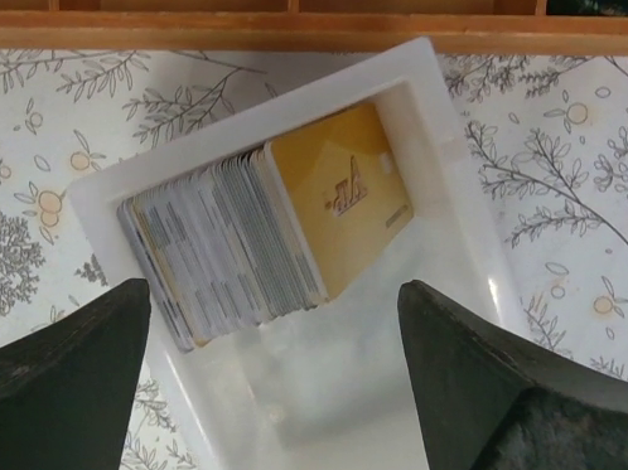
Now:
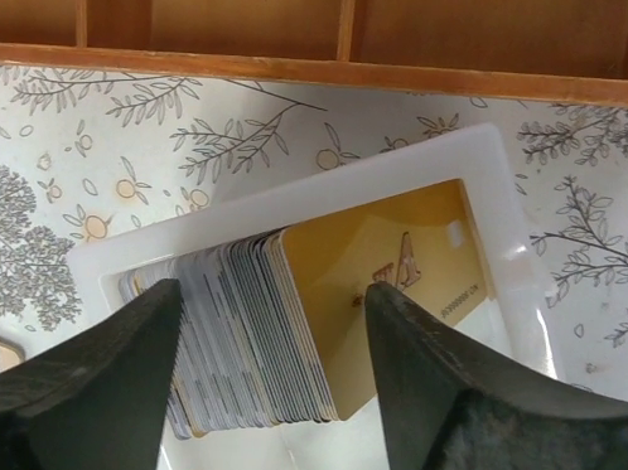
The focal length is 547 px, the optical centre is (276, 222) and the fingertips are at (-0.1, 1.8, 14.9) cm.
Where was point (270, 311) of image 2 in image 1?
[261, 216]
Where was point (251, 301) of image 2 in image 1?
[243, 210]
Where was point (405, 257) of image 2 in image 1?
[355, 176]
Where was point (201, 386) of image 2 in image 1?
[201, 296]
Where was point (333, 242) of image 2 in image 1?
[309, 153]
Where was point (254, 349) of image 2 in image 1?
[247, 253]
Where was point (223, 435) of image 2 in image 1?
[222, 342]
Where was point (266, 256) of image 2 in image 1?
[254, 167]
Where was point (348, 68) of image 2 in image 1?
[299, 18]
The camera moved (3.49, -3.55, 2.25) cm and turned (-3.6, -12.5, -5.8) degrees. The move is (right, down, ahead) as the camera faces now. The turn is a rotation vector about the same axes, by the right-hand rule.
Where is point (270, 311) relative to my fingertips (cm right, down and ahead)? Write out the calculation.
Match in image 1: (261, 216)
Lens distortion: small
Corrected for the turn = (261, 216) rotated by (3.6, 12.5, 5.8) degrees = (384, 186)
Shift in y = 186 - 311 = -125 px
Pixels from centre = 186 - 222 = -36 px
Depth = (focal length · move down - pixels from centre · move ahead) / shift = (547 · (-3.55) - (-36) · 2.25) / (-125) = (-1941.85 - (-81)) / (-125) = -1860.85 / (-125) = 14.9 cm
Right of the camera = (x - centre x) · depth / focal length = (270 - 276) · 14.9 / 547 = -0.2 cm
Down from the camera = (y - centre y) · depth / focal length = (311 - 222) · 14.9 / 547 = 2.4 cm
Offset = (right, down, depth) - fingertips = (-0.2, 2.4, 14.9) - (-0.1, 1.8, 14.9) = (-0.1, 0.6, 0.0) cm
Is that point where the fingertips would close? yes
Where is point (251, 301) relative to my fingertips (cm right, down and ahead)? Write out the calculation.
Match in image 1: (243, 210)
Lens distortion: small
Corrected for the turn = (243, 210) rotated by (3.6, 12.5, 5.8) degrees = (366, 178)
Shift in y = 178 - 301 = -123 px
Pixels from centre = 178 - 222 = -44 px
Depth = (focal length · move down - pixels from centre · move ahead) / shift = (547 · (-3.55) - (-44) · 2.25) / (-123) = (-1941.85 - (-99)) / (-123) = -1842.85 / (-123) = 15.0 cm
Right of the camera = (x - centre x) · depth / focal length = (251 - 276) · 15.0 / 547 = -0.7 cm
Down from the camera = (y - centre y) · depth / focal length = (301 - 222) · 15.0 / 547 = 2.2 cm
Offset = (right, down, depth) - fingertips = (-0.7, 2.2, 15.0) - (-0.1, 1.8, 14.9) = (-0.6, 0.4, 0.1) cm
Is that point where the fingertips would close? yes
